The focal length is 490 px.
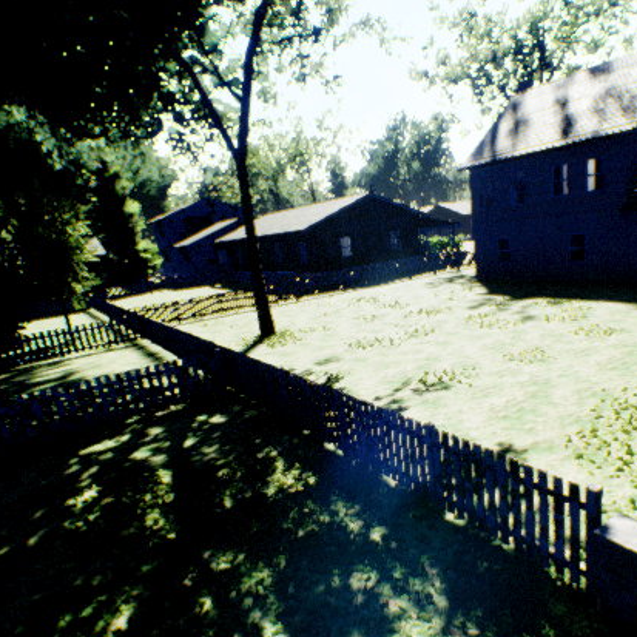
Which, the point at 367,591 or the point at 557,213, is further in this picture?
the point at 557,213

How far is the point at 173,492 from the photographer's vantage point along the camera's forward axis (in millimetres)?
8716

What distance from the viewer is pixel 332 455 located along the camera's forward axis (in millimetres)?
9093

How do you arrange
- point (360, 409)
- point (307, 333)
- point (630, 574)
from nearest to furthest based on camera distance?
point (630, 574)
point (360, 409)
point (307, 333)

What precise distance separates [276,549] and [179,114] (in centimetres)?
1833

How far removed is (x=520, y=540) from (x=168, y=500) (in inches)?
228

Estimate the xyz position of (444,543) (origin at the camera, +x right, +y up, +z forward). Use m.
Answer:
(1.62, -2.90, 5.93)

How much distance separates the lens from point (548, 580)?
4.89m

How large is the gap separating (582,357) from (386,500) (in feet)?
27.3

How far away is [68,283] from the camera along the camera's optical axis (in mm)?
27335

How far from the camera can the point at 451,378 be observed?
12278 millimetres

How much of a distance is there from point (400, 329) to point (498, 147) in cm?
1634

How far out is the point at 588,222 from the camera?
24308 mm

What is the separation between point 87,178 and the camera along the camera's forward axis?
201ft

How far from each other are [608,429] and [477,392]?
10.9ft

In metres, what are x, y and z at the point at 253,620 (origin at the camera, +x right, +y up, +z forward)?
(-0.71, -3.32, 5.23)

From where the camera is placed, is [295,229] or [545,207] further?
[295,229]

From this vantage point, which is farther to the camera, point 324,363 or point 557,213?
point 557,213

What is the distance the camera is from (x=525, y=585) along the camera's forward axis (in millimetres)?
4916

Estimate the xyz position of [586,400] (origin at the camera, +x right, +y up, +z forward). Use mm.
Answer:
(5670, -1719, 9646)

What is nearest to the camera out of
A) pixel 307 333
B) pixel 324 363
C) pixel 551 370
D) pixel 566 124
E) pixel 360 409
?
pixel 360 409

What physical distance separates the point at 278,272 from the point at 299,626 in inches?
1691

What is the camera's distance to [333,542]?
6420 millimetres
